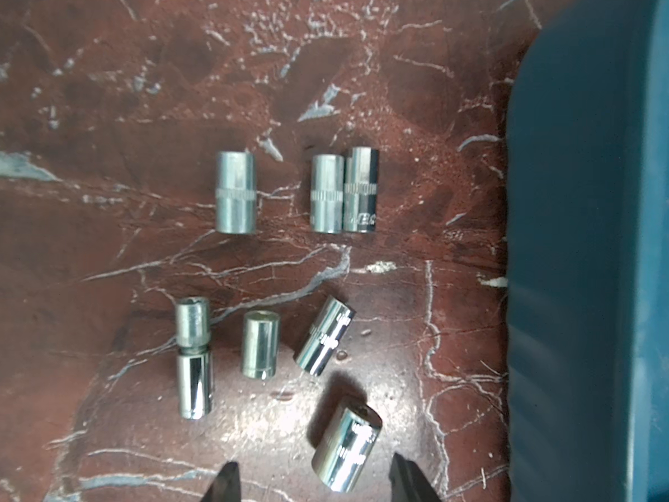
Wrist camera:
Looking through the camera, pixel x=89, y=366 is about 122 millimetres away.
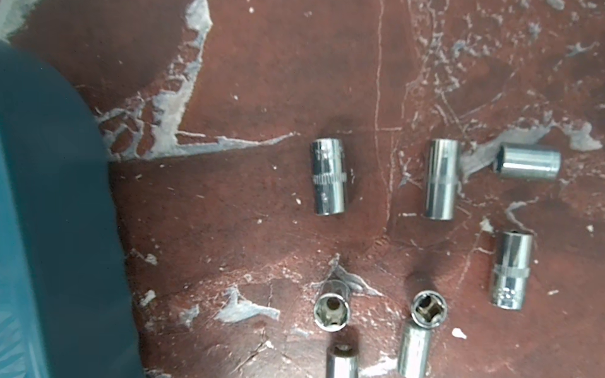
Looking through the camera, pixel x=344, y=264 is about 163 millimetres away.
